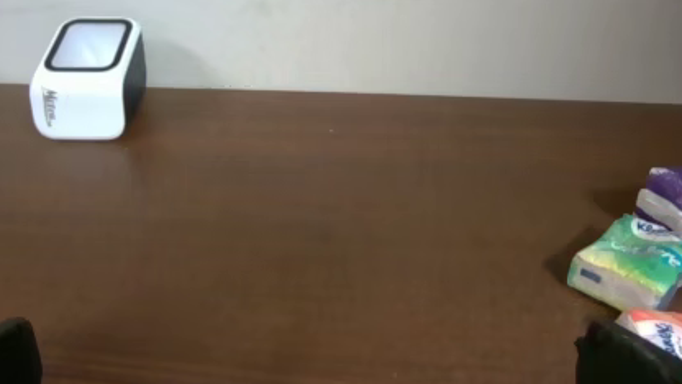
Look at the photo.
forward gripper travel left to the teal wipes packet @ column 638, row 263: 7.6 inches
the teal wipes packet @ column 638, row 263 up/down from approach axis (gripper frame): Down by 4.8 inches
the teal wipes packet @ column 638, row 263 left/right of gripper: Right
